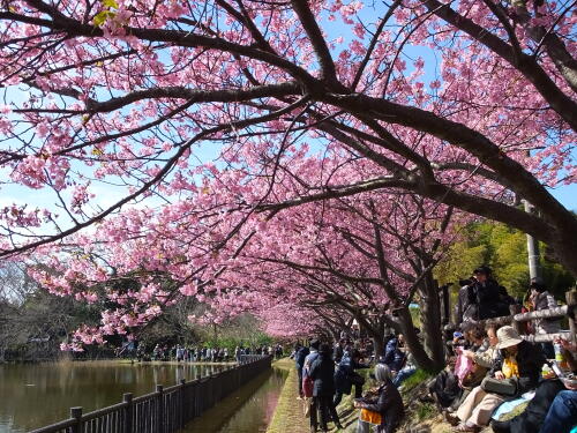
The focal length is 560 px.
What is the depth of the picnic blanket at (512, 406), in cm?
503.3
